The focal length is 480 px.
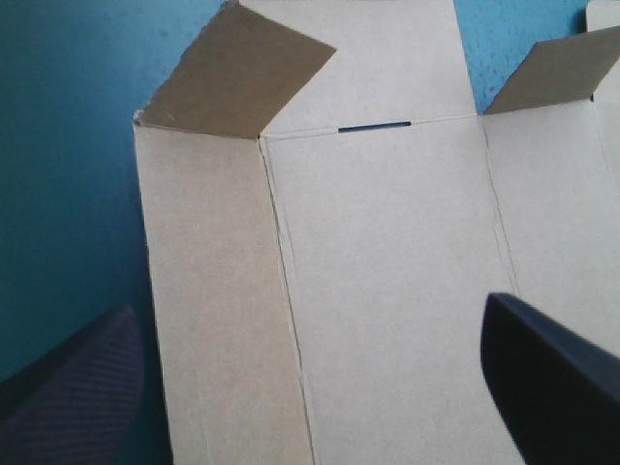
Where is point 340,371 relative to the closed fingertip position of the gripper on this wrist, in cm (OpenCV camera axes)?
(2.2, 8.1, 21.1)

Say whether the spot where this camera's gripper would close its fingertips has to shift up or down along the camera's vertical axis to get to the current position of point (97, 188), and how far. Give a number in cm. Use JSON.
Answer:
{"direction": "up", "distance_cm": 4.5}

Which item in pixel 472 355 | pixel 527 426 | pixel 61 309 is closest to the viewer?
pixel 527 426

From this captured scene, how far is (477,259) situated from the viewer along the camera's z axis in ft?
1.215

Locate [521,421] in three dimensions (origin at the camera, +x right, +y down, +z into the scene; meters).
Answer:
(0.045, 0.045, 0.102)

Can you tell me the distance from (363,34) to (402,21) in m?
0.037

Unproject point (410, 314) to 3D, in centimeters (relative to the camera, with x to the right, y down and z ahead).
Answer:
(7.6, 7.7, 35.0)

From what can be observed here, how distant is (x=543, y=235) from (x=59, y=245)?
35.5cm

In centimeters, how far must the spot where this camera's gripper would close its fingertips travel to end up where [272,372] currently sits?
21.5

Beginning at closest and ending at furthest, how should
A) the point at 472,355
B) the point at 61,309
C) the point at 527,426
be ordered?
1. the point at 527,426
2. the point at 61,309
3. the point at 472,355

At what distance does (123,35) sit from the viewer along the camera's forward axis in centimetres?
33.1

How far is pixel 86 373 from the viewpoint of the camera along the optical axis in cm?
9.3

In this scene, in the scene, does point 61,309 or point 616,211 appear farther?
point 616,211

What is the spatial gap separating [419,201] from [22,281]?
273 mm

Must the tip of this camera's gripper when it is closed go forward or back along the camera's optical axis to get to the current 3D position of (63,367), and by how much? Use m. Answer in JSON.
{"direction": "back", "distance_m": 0.033}

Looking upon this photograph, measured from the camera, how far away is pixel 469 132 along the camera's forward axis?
0.388 m

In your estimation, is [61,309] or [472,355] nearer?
[61,309]

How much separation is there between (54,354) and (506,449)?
35.2 cm

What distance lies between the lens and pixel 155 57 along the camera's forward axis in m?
0.334

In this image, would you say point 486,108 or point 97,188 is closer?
point 97,188

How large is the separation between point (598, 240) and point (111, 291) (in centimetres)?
37.7

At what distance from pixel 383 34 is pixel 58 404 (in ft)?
1.183

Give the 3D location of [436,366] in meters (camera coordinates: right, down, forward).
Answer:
(0.094, 0.114, 0.347)

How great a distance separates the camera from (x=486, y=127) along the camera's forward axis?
0.393 meters

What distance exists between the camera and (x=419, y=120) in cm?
37.9

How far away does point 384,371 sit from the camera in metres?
0.338

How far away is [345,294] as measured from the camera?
34.1 cm
